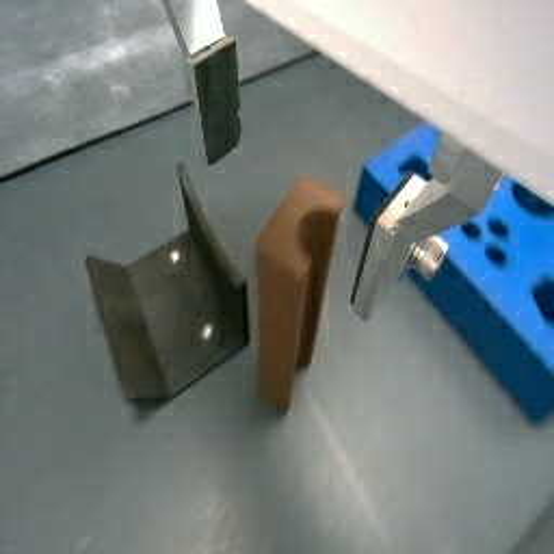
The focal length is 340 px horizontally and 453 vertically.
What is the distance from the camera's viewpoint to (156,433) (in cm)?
27.4

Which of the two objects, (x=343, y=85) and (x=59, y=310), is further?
(x=343, y=85)

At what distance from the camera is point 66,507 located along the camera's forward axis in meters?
0.250

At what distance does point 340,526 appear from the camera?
0.247m

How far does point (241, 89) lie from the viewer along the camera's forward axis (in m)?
0.490

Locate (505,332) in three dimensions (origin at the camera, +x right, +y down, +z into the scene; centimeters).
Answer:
(19.2, 3.4, 27.4)

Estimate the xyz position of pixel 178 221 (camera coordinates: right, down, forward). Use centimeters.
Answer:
(-10.2, -4.6, 37.5)

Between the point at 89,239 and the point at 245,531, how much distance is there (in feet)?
0.894

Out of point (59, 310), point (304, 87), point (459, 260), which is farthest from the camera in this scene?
point (304, 87)

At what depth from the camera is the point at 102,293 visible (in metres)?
0.291

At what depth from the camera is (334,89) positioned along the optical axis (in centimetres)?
49.3

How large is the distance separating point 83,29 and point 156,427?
379mm

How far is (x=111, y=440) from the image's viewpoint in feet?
0.890

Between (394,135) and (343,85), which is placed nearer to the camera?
(394,135)

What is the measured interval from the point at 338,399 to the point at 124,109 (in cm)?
37.9

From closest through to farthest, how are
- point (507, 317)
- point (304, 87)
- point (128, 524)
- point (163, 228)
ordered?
point (128, 524) < point (507, 317) < point (163, 228) < point (304, 87)

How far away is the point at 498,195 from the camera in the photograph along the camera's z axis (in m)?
0.331

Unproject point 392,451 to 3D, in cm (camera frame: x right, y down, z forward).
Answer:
(9.8, 10.6, 27.1)

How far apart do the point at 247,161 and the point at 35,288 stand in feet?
0.829

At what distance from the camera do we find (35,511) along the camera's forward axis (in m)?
0.248

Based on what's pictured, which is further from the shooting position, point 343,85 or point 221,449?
point 343,85

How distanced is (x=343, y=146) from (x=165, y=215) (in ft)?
0.762

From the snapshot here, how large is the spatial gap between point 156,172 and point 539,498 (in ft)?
1.439
